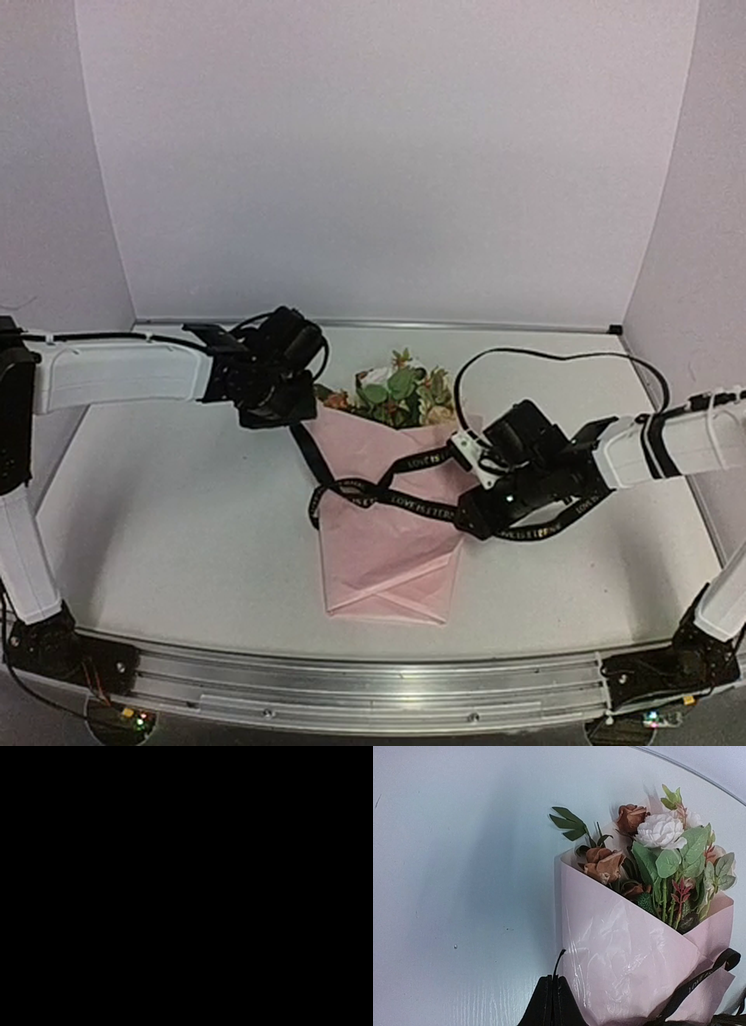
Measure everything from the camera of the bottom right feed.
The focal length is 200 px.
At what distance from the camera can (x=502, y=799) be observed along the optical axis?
0.234 m

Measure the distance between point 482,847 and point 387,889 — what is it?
13.8 centimetres

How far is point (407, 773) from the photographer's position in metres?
0.224

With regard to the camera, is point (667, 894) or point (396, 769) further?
point (396, 769)

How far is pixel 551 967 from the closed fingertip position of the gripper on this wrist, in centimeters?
11.3

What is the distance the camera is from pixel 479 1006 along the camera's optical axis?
177mm

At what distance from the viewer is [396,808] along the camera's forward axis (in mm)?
209

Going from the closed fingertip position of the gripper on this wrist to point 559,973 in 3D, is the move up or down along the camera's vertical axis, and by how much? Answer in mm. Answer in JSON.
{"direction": "down", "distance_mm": 46}

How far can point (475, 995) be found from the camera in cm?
17.9

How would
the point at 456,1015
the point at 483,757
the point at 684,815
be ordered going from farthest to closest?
the point at 483,757 → the point at 684,815 → the point at 456,1015

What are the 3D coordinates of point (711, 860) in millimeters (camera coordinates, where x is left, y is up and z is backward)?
(-204, 28, -202)

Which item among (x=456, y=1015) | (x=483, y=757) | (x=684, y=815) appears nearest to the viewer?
(x=456, y=1015)

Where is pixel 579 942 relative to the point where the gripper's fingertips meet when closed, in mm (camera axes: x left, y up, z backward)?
(-24, -5, -89)

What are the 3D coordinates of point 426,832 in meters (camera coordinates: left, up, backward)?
(0.161, 0.063, -0.210)

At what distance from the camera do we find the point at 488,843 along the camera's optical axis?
0.718 feet

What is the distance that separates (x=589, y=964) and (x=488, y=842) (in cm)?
17.2

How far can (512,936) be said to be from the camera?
201 millimetres

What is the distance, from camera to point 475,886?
0.675 feet

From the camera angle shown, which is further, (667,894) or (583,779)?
(583,779)

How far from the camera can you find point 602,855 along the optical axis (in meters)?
0.187

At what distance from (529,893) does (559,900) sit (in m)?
0.033

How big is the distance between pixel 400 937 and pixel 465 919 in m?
0.090

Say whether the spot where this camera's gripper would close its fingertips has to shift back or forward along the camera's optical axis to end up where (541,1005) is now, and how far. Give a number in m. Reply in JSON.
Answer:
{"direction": "back", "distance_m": 0.028}

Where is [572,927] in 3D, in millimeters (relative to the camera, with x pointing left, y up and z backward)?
(-17, -43, -186)

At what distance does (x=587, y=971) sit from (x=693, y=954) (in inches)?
5.37

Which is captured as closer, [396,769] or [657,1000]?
[657,1000]

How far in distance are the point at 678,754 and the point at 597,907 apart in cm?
42.4
